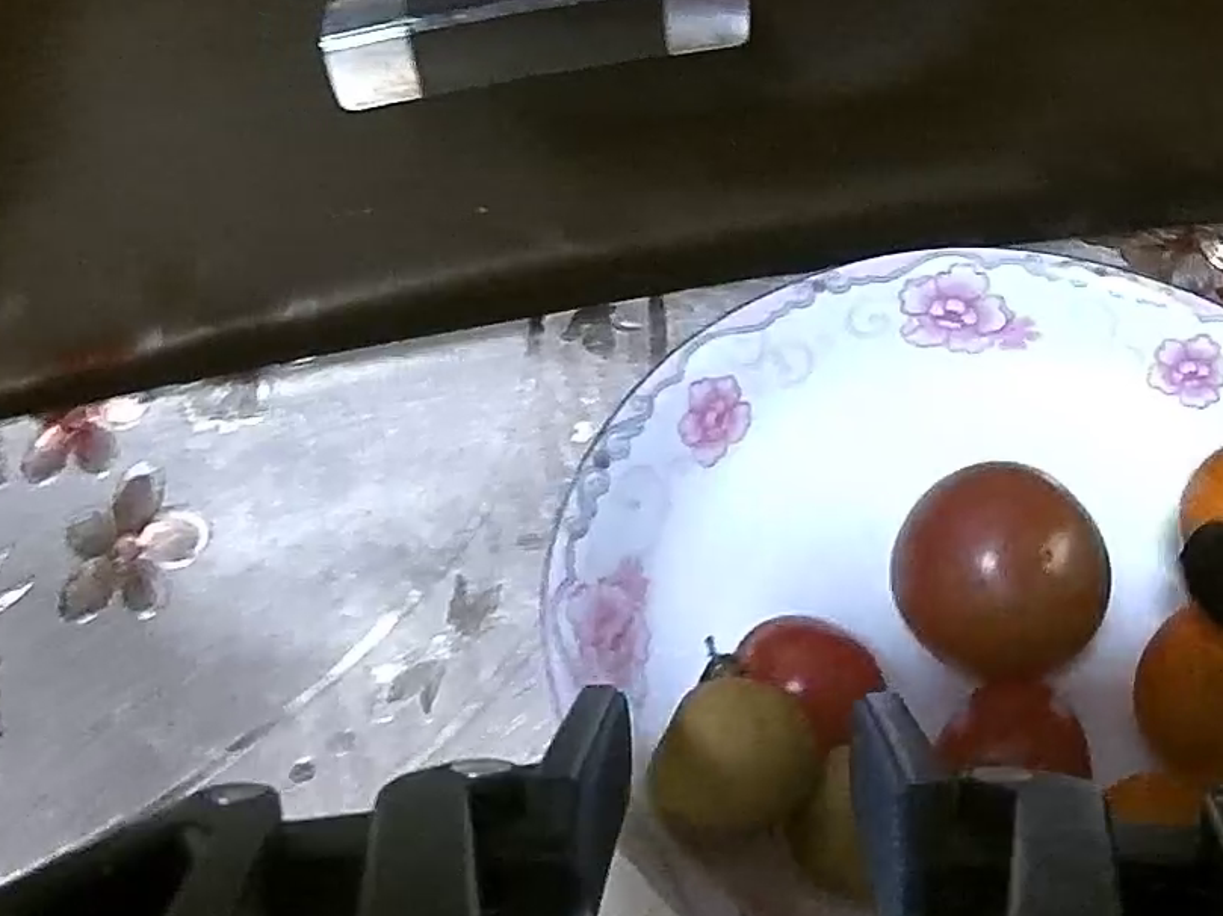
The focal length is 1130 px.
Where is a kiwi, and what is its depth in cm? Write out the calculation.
Position in the image: (733, 761)
Opposite edges: (701, 836), (775, 687)
Apparent span = √((775 - 701)² + (836 - 687)²) = 166 px
Physical span ≈ 2.7 cm
Depth = focal length × physical span / apparent span = 1130 × 2.7 / 166 = 18.4 cm
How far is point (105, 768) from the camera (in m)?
0.22
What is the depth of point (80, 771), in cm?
21.5
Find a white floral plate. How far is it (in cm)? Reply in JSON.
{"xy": [750, 487], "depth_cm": 24.9}
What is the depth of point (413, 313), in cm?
29.2
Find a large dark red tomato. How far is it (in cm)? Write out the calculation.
Position in the image: (995, 563)
Opposite edges: (923, 495), (1078, 650)
Apparent span = √((1078 - 923)² + (650 - 495)²) = 219 px
Physical span ≈ 4.1 cm
Depth = focal length × physical span / apparent span = 1130 × 4.1 / 219 = 21.2 cm
